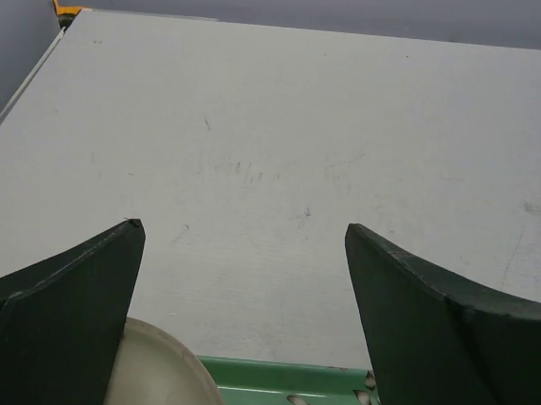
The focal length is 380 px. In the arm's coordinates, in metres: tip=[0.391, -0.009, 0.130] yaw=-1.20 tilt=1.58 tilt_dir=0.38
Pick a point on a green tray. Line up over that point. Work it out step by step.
Green tray: at (250, 385)
Spot straight below the gripper: (237, 331)
Offset right in the image ≈ 0.009 m
Offset up in the image ≈ -0.031 m
Image right, in the arm's axes = (cos(yaw), sin(yaw)) = (cos(-1.20), sin(-1.20)) = (0.362, -0.932)
Image up, in the arm's axes = (-sin(yaw), cos(yaw)) = (0.932, 0.362)
Move = offset right · image right + offset up · image up = 0.009 · (0.362, -0.932) + (-0.031) · (0.932, 0.362) = (-0.026, -0.020) m
Goal = tip + move = (0.391, -0.009) + (-0.026, -0.020) = (0.365, -0.029) m
Distance to move = √((-0.026)² + (-0.020)²) = 0.033 m
Lined up before moving (within 0.02 m)? 0.033 ≥ 0.02, so no
